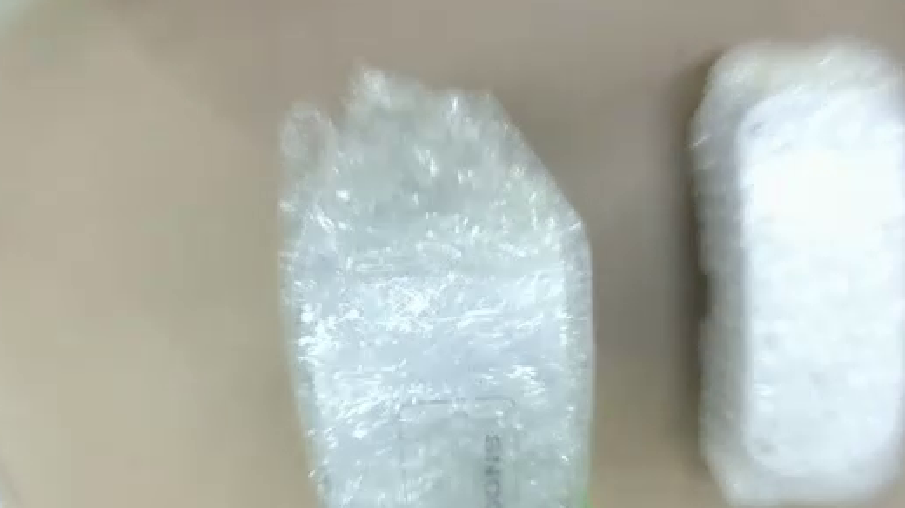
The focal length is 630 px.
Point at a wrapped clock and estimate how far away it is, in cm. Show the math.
Position in the image: (437, 371)
Opposite edges: (297, 402), (590, 392)
Size in pixels = sqrt((590 - 297)**2 + (402 - 392)**2) = 293 px
Actual size ~ 5.2 cm
Depth = focal length * actual size / size in pixels = 630 * 5.2 / 293 = 11.2 cm
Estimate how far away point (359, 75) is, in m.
0.25
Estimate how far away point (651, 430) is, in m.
0.26
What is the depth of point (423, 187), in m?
0.10
